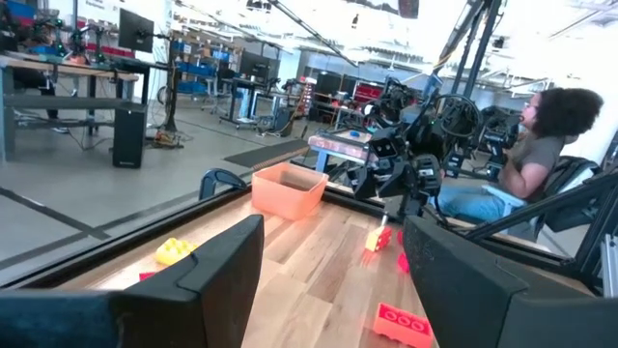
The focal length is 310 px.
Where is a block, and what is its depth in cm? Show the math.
Location: (175, 249)
Endpoints: (161, 262), (184, 241)
Size in the image = √((184 − 161)² + (262 − 241)²) = 31 px
True size ≈ 3.9 cm
Depth = focal length × true size ÷ size in the image = 310 × 3.9 ÷ 31 = 39.0 cm
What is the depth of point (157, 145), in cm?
417.8
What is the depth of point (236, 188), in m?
0.69
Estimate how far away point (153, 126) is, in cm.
451.4
